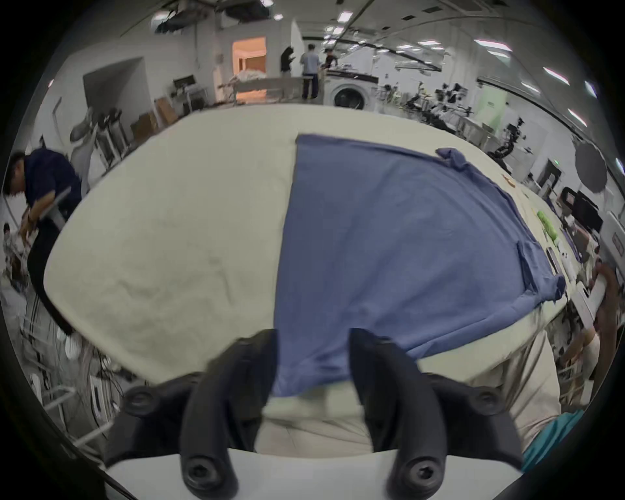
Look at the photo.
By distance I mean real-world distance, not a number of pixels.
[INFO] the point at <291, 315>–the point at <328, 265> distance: 0.066 metres
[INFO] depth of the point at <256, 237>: 0.210 metres
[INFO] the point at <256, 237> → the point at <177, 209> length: 0.153 metres
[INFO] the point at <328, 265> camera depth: 0.195 metres
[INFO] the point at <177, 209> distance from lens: 0.231 metres
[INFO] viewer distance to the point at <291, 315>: 0.161 metres
